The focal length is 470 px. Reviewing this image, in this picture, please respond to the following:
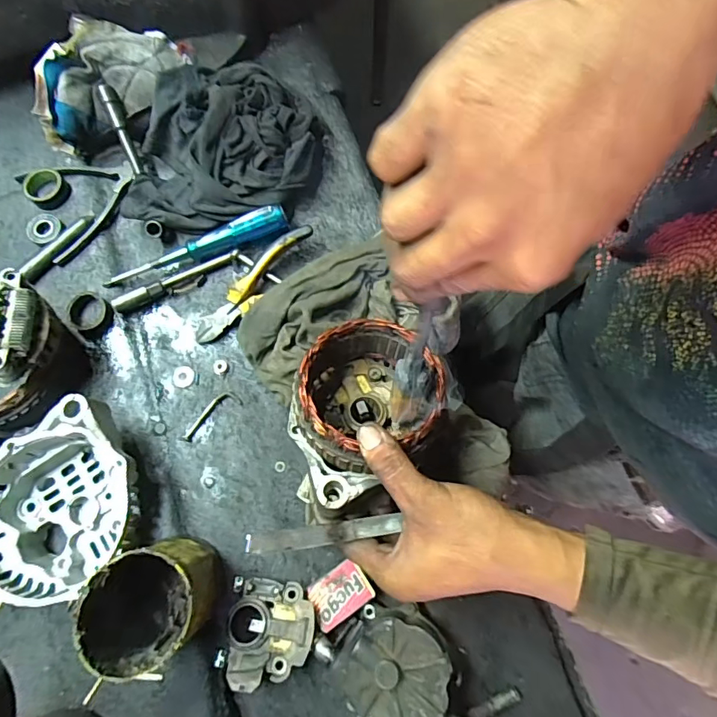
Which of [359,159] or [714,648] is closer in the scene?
[714,648]

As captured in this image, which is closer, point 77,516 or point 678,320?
point 678,320

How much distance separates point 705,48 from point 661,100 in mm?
19

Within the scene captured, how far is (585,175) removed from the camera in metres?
0.157

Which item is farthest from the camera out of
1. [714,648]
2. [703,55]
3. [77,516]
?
[77,516]

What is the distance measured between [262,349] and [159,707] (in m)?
0.303

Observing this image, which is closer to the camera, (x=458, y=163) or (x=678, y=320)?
(x=458, y=163)

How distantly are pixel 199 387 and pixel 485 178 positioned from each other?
381 millimetres

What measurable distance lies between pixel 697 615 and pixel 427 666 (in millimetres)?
192

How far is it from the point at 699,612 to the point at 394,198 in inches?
11.27

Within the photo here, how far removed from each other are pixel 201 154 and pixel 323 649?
0.459 meters

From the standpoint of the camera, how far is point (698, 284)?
267 millimetres

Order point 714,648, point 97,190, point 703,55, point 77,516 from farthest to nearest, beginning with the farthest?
1. point 97,190
2. point 77,516
3. point 714,648
4. point 703,55

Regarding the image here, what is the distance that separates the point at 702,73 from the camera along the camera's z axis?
14.7cm

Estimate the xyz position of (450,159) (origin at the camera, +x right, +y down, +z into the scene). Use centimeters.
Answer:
(3.2, -7.0, 16.1)

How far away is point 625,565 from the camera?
0.958 feet

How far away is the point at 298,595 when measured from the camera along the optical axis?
1.349 ft

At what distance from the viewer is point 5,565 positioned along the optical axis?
1.262ft

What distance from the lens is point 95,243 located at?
1.653 ft

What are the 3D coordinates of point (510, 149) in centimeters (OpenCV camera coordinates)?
(5.0, -7.0, 15.3)

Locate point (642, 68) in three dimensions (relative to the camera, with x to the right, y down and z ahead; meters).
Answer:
(0.089, -0.091, 0.143)

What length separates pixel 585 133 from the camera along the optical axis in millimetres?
150

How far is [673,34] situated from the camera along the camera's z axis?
140mm
